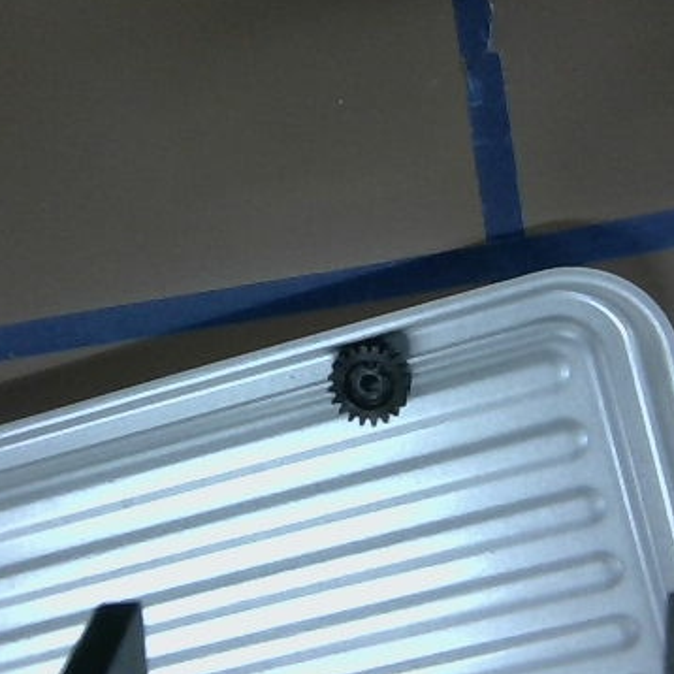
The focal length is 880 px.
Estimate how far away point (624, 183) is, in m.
0.206
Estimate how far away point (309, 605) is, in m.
0.235
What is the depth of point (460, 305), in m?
0.209
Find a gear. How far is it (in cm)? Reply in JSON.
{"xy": [371, 375], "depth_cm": 21.6}
